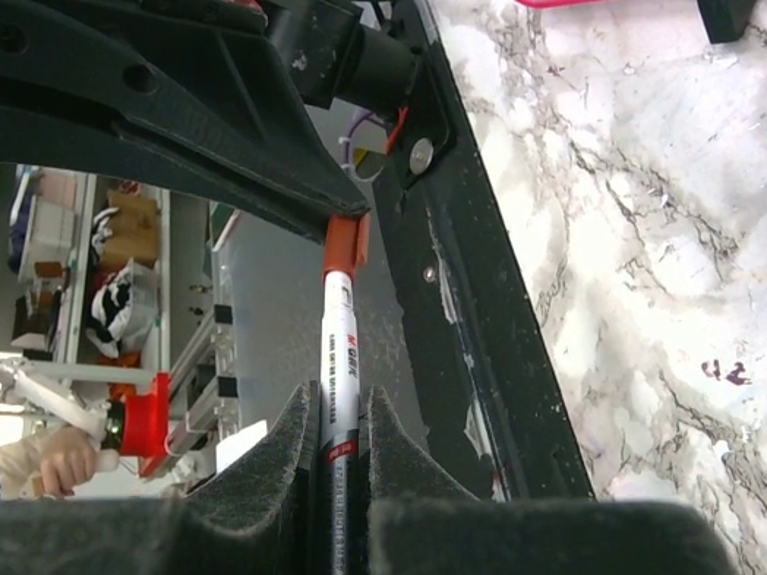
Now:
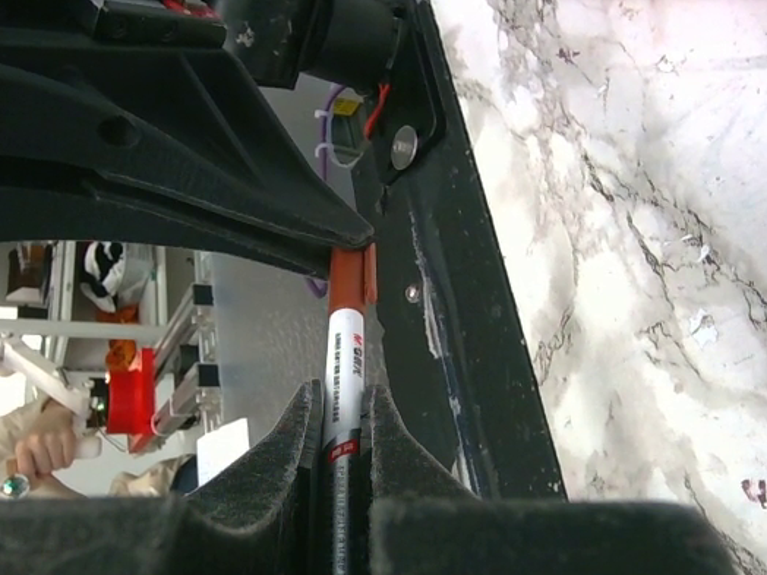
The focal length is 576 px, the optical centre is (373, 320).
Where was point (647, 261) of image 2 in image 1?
[622, 213]
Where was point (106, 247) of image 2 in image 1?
[113, 293]
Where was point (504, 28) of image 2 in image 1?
[504, 56]
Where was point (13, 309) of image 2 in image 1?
[18, 353]
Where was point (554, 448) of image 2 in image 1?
[554, 376]
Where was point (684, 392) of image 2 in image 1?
[655, 307]
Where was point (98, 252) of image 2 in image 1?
[106, 298]
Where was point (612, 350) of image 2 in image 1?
[598, 287]
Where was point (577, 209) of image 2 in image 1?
[567, 184]
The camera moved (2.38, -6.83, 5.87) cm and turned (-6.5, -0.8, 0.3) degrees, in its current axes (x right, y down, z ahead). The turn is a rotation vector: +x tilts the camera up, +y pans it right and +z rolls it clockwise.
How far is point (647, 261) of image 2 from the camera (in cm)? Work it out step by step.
Match in image 1: (622, 213)
Lens distortion: small
Corrected for the turn = (622, 213) rotated by (6.5, 0.8, -0.3) degrees = (638, 141)
Disparity in y = 141 − 261 = -120 px
Pixels from centre = 141 − 320 = -179 px
Depth = (focal length × move down − pixels from centre × move ahead) ÷ disparity = (576 × (-6.83) − (-179) × 5.87) ÷ (-120) = (-3934.08 − (-1050.73)) ÷ (-120) = -2883.35 ÷ (-120) = 24.0 cm
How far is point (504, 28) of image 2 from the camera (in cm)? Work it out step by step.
Match in image 1: (504, 56)
Lens distortion: small
Corrected for the turn = (504, 56) rotated by (6.5, 0.8, -0.3) degrees = (519, -30)
Disparity in y = -30 − 28 = -58 px
Pixels from centre = -30 − 320 = -350 px
Depth = (focal length × move down − pixels from centre × move ahead) ÷ disparity = (576 × (-6.83) − (-350) × 5.87) ÷ (-58) = (-3934.08 − (-2054.5)) ÷ (-58) = -1879.58 ÷ (-58) = 32.4 cm
